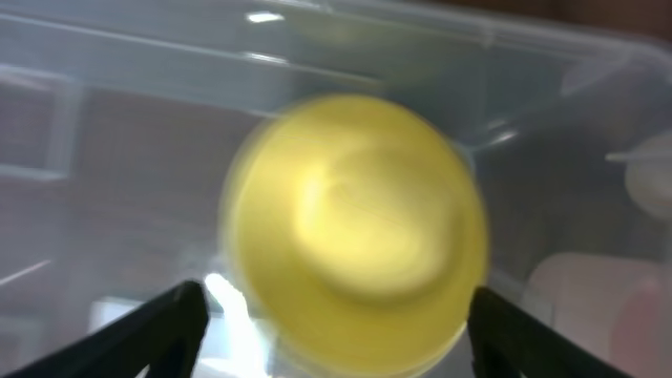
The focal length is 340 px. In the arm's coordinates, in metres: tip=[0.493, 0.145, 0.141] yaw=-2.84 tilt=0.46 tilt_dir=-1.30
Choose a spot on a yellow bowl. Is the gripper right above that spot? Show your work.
Yellow bowl: at (355, 234)
Going straight down, the gripper lands at: (331, 259)
Offset right in the image ≈ 0.012 m
Offset up in the image ≈ 0.013 m
Image right, in the arm's axes = (cos(yaw), sin(yaw)) = (cos(-2.84), sin(-2.84)) = (-0.955, -0.297)
Image up, in the arm's axes = (-sin(yaw), cos(yaw)) = (0.297, -0.955)
Move = offset right × image right + offset up × image up = 0.012 × (-0.955, -0.297) + 0.013 × (0.297, -0.955) = (-0.008, -0.016) m
Target = tip + move = (0.493, 0.145) + (-0.008, -0.016) = (0.485, 0.129) m
Distance to move = √((-0.008)² + (-0.016)²) = 0.018 m
Lined up (within 0.02 m)? 0.018 < 0.02, so yes
